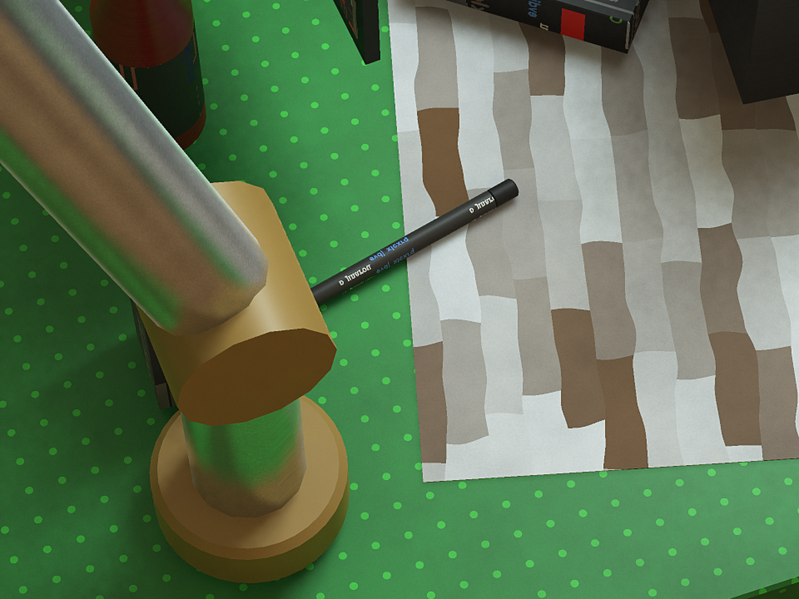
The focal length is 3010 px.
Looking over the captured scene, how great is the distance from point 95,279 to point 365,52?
18.8cm

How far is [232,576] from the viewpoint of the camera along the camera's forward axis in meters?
1.436

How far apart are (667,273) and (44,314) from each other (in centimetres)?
31.6

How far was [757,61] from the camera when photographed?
60.69 inches

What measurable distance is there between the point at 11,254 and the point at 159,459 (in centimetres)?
16.3

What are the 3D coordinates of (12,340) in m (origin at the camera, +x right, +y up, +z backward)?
(-0.195, -0.021, -1.513)

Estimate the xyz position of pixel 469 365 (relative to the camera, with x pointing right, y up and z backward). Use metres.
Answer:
(0.035, -0.033, -1.501)

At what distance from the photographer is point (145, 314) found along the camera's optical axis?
129.1cm

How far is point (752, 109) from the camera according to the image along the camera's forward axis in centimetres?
157.3

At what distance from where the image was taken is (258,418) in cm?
134.1

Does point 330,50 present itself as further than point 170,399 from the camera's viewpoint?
Yes

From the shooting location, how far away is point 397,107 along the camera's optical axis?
1.577 metres

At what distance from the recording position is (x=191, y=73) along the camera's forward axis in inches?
59.92

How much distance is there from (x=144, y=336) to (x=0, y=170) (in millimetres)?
169

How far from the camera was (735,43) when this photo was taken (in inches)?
61.56

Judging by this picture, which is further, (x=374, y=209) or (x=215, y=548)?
(x=374, y=209)
